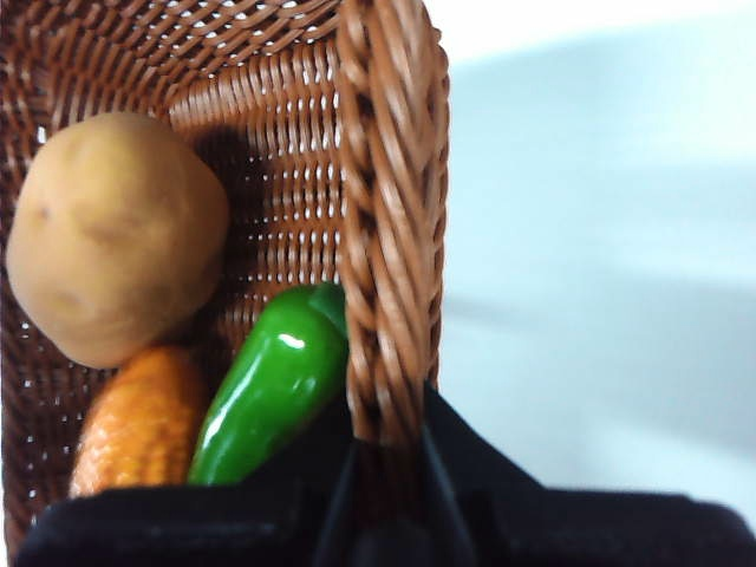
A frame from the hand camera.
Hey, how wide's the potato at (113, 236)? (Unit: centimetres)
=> 7.6 centimetres.
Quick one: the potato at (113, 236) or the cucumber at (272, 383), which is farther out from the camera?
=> The potato.
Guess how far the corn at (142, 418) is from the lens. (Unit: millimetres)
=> 170 millimetres.
